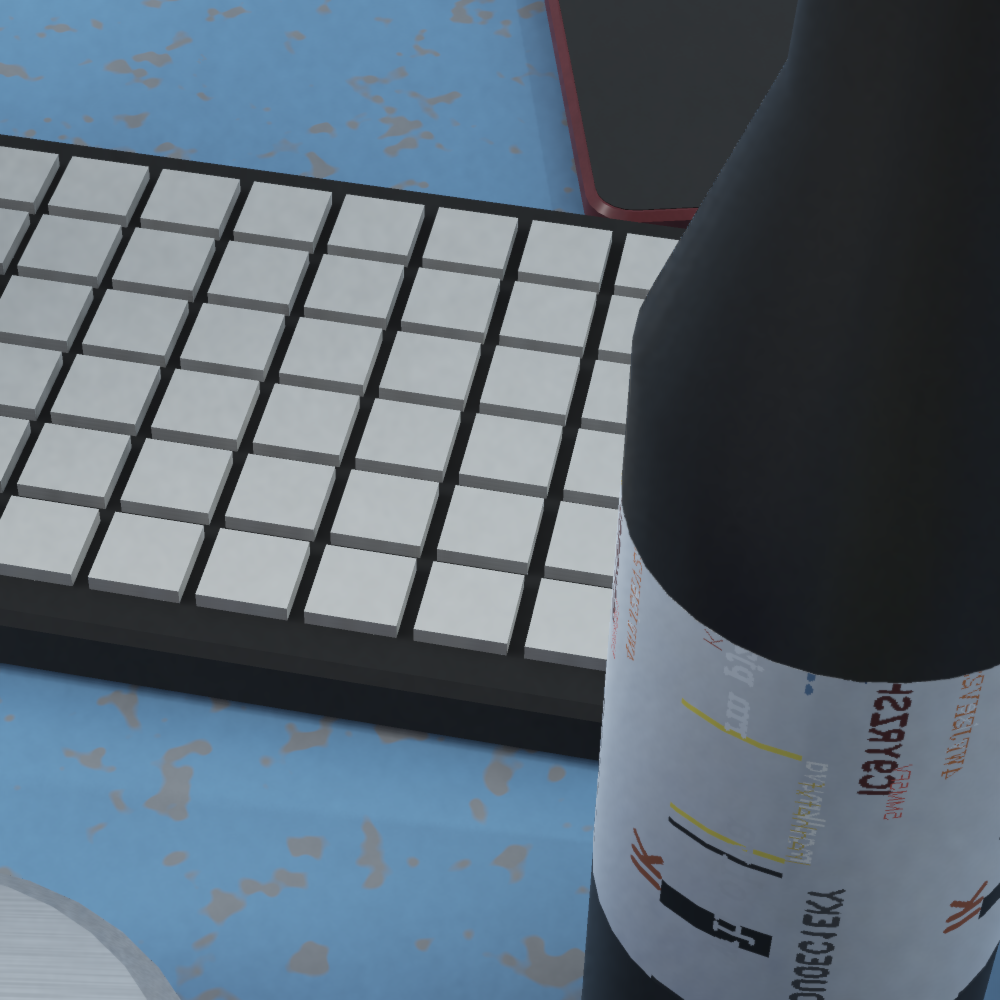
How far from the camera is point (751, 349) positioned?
27.7 cm

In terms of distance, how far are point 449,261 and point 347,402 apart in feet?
0.146

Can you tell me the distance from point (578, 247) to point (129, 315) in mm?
89

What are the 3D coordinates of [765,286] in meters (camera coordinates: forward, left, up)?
(0.274, -0.028, 0.023)

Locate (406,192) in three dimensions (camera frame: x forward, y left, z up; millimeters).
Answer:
(517, 19, 62)

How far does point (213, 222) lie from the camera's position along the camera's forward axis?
0.504m

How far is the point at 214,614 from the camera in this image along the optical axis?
0.436 m

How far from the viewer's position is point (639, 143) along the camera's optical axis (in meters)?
0.539

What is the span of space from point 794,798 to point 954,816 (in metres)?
0.021

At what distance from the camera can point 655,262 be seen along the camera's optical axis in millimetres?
499

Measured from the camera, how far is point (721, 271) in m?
0.280

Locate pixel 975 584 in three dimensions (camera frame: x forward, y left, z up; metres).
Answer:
(0.284, -0.053, -0.009)

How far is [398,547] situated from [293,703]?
0.033 metres

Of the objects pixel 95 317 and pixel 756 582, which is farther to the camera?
pixel 95 317

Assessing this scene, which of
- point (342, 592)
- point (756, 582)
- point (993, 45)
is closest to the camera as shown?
point (993, 45)

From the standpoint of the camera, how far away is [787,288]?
272 mm

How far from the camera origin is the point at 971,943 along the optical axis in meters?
0.345

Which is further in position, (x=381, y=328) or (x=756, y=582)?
(x=381, y=328)

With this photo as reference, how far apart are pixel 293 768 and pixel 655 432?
0.157 meters

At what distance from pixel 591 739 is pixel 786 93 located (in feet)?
0.583

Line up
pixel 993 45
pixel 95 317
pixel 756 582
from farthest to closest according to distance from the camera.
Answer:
pixel 95 317
pixel 756 582
pixel 993 45

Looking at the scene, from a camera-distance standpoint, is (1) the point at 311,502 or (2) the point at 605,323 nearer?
(1) the point at 311,502

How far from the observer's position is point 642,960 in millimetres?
354
